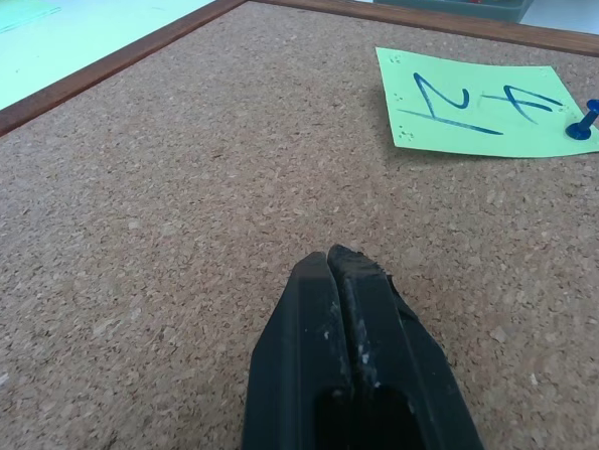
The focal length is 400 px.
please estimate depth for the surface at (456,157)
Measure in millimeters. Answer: 137 millimeters
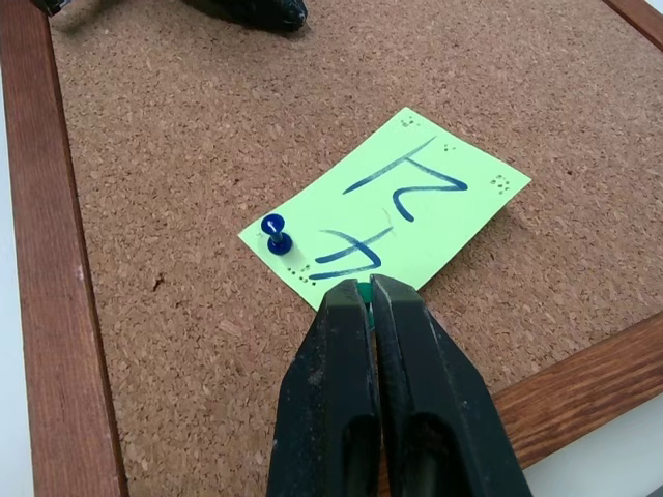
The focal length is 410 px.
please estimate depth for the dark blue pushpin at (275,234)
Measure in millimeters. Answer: 119 millimeters
